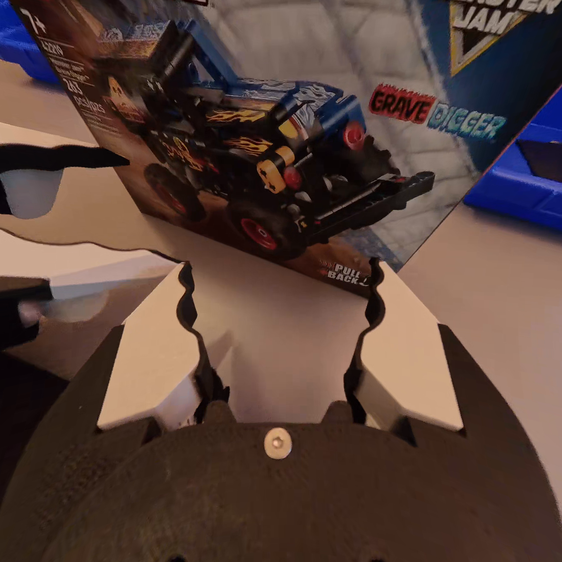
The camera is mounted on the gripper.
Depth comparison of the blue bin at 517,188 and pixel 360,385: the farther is the blue bin at 517,188.
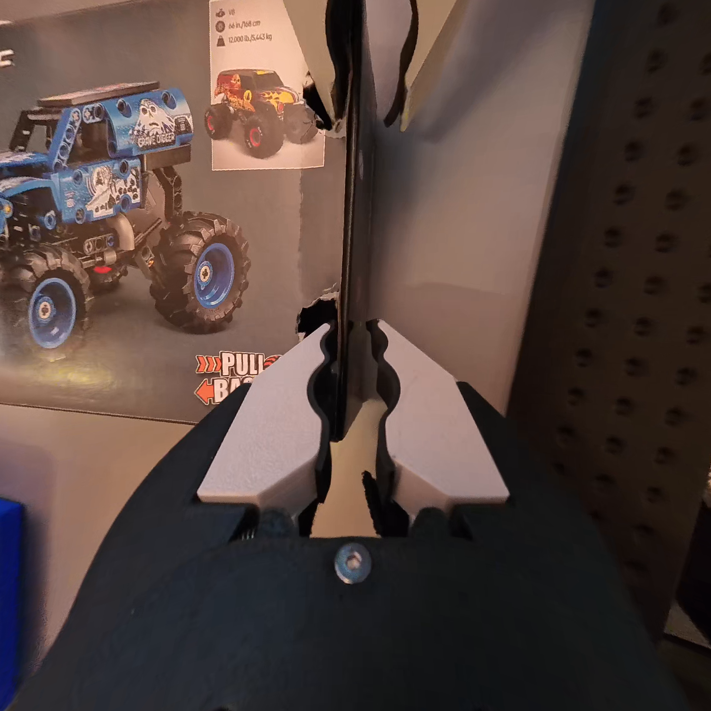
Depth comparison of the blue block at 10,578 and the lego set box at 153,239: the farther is the blue block.
